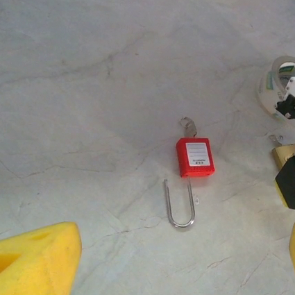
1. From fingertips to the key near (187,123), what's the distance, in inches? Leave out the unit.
11.1
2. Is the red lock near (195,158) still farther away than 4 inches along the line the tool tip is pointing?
Yes
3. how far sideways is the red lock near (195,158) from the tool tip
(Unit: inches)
right by 0.6
